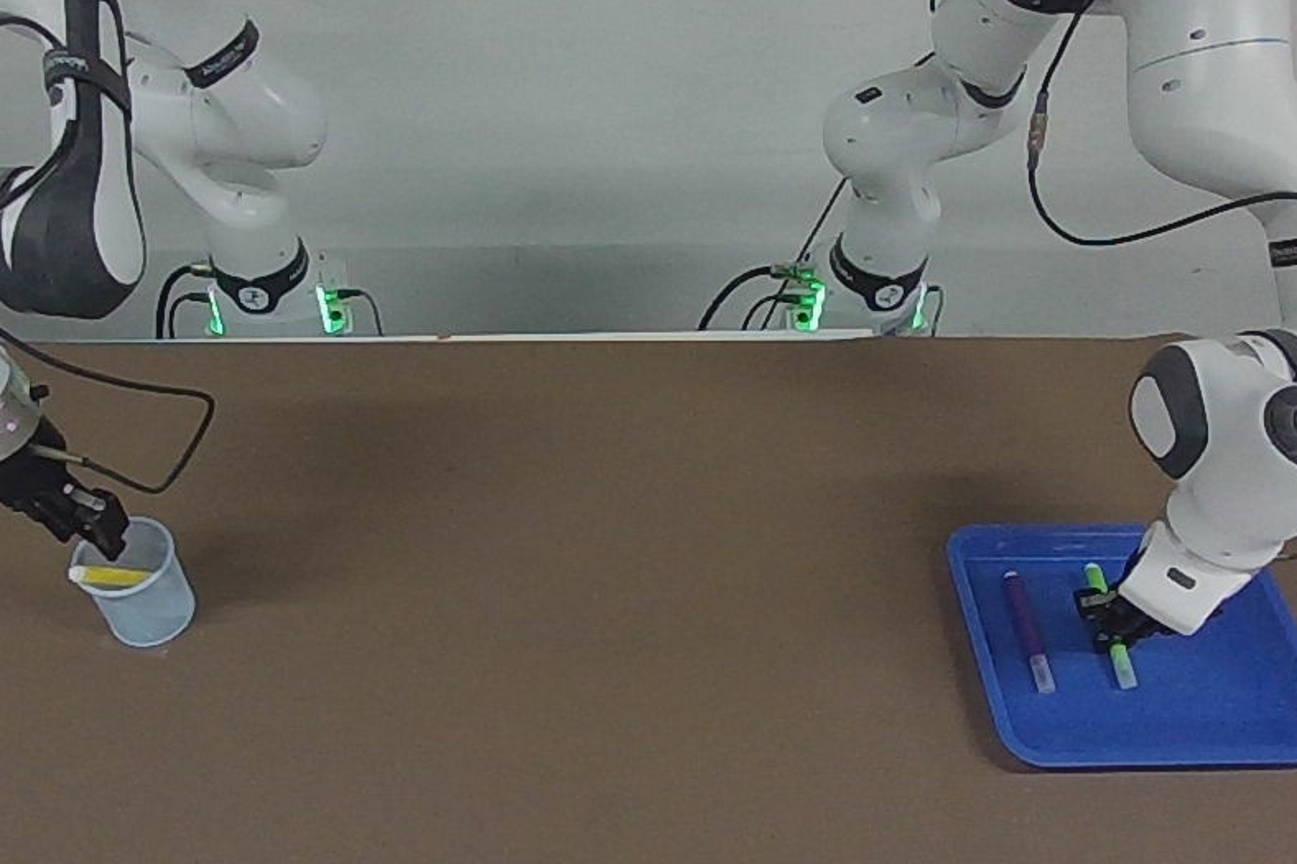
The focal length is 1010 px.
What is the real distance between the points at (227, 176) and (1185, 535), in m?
1.06
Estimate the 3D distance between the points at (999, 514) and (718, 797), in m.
0.46
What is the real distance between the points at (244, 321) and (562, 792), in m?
0.78
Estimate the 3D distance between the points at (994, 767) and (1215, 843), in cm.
19.5
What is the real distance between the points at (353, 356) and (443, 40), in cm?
65.8
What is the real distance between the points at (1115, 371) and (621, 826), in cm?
83.4
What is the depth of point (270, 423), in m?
1.16
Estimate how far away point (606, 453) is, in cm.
114.1
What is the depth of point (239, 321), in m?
1.33
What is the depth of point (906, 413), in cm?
117.6
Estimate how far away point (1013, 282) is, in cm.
202.8
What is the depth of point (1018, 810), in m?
0.90
